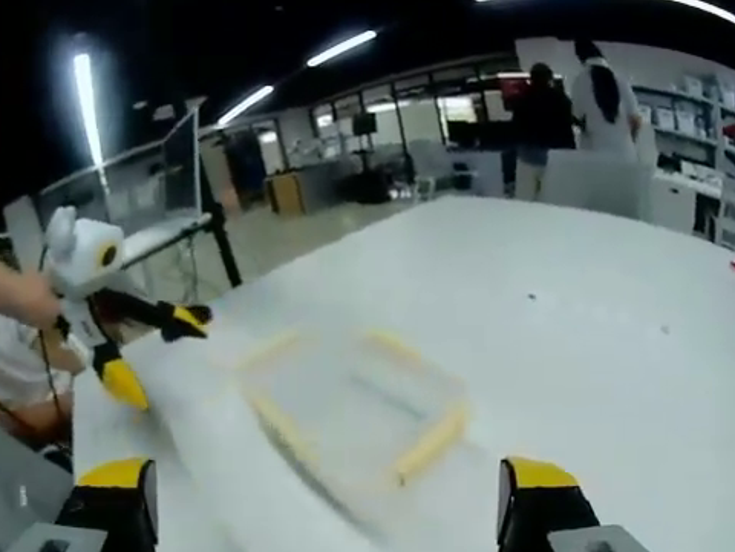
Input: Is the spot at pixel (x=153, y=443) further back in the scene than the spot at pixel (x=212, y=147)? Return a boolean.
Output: false
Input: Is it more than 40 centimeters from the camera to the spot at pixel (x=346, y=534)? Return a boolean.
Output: false
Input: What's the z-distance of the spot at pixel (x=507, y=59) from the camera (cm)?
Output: about 386.9 centimeters
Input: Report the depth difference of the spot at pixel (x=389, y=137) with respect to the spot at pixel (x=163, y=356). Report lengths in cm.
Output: about 421.5 centimeters
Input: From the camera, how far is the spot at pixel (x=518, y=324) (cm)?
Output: about 36.6 centimeters
